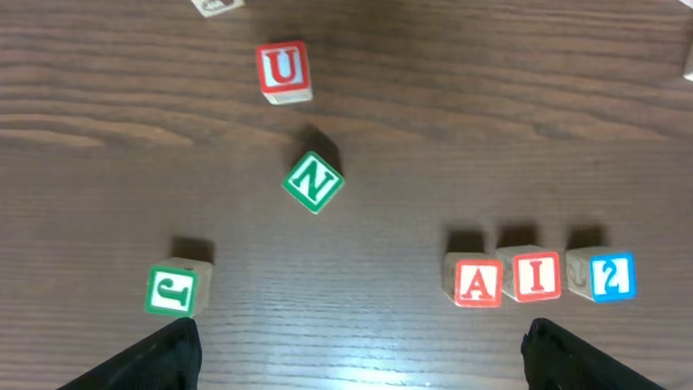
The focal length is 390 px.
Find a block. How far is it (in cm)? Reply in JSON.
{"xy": [282, 58], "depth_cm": 23.8}
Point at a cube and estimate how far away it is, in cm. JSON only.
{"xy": [179, 275], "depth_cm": 24.1}
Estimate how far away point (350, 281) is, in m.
0.276
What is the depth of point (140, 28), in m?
0.264
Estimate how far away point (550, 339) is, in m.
0.082
